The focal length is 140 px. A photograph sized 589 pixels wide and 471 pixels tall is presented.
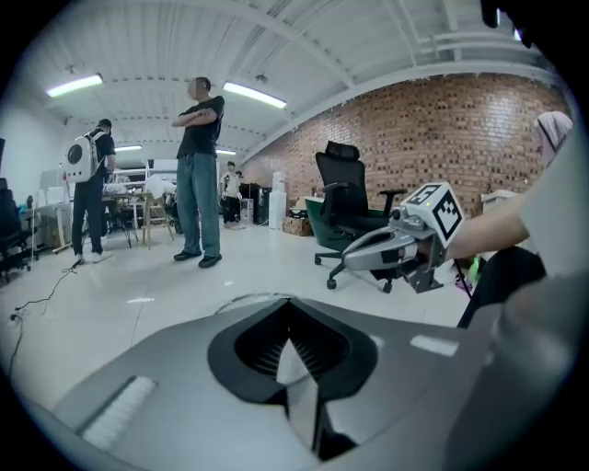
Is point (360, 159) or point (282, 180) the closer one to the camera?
point (360, 159)

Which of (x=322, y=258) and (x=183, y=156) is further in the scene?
(x=322, y=258)

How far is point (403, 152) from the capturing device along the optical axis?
1365 mm

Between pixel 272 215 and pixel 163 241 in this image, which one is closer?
pixel 163 241

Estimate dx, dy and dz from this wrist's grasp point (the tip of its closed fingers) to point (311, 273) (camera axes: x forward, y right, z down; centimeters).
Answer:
(94.2, 15.2, 25.8)

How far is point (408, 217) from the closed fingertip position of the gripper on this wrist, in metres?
0.206

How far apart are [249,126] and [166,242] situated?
380.4 cm

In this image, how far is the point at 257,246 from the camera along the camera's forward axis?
176.1 centimetres

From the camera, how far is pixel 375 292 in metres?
0.759

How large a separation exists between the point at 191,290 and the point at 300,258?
0.985 meters

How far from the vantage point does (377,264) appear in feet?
0.548

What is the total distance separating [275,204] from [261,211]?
848mm

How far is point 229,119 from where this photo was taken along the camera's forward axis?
115.56 inches

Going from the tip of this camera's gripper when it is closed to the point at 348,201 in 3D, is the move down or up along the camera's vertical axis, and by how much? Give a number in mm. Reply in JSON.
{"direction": "up", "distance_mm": 317}

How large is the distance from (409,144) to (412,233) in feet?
6.881

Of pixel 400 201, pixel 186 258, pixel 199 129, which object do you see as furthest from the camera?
pixel 400 201

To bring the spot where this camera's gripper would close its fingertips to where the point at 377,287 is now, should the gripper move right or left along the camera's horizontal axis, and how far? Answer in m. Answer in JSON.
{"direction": "right", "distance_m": 0.579}

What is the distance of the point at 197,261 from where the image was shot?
1139 millimetres

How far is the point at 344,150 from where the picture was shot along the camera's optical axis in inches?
45.89

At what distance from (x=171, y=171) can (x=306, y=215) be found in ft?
16.958

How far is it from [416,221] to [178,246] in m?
2.207

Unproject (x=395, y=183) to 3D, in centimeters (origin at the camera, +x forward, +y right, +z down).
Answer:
(152.7, 137.8, -66.6)

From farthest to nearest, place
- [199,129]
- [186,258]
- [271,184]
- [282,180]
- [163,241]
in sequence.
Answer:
[271,184]
[282,180]
[163,241]
[186,258]
[199,129]

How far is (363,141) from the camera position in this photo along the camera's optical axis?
177.1cm

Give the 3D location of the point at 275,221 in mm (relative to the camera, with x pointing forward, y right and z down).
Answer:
(3093, -346, -282)

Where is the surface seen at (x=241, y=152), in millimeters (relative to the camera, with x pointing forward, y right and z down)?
(5050, -2023, -3352)

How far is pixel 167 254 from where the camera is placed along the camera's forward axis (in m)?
1.232
